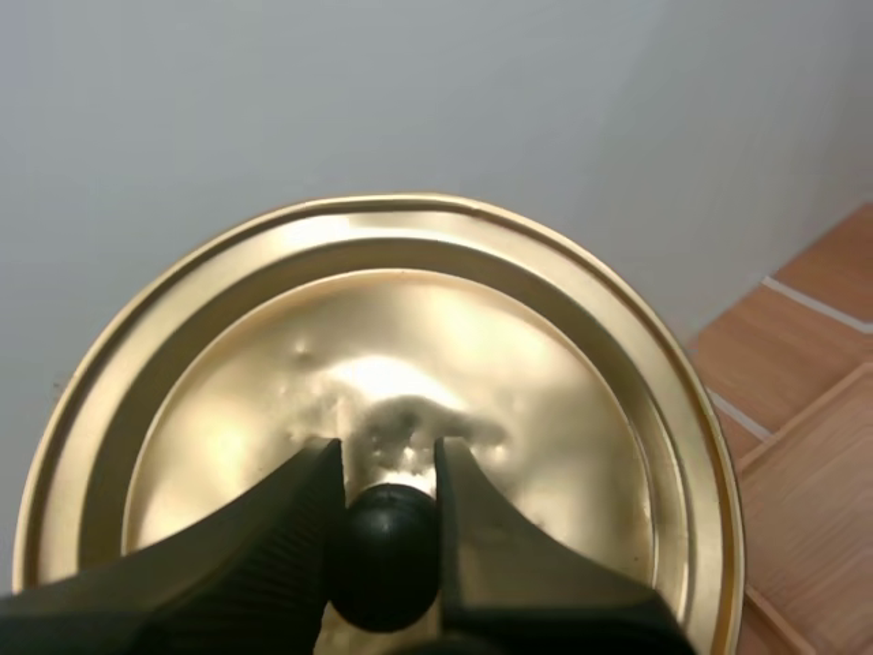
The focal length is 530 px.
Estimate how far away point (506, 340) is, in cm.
14.3
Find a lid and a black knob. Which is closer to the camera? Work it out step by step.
Lid: at (386, 324), depth: about 14.4 cm
Black knob: at (383, 546), depth: about 10.8 cm
Comparison: 10.8 < 14.4
Answer: black knob
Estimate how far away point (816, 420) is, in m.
0.509
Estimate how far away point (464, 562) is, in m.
0.064
